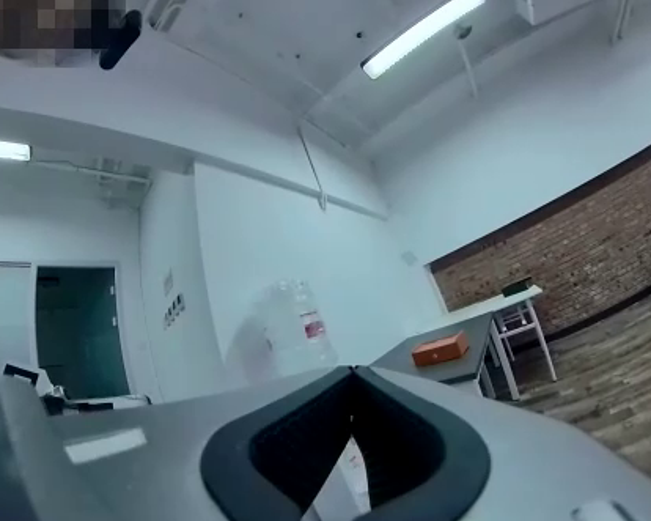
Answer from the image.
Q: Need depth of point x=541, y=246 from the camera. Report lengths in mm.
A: I'd say 1847 mm.
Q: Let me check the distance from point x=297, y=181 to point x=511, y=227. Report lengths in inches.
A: I get 87.1 in.
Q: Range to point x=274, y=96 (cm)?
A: The depth is 197.9 cm.
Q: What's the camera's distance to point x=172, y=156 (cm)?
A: Estimated at 112.2 cm.
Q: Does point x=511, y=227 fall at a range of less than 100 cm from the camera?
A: no
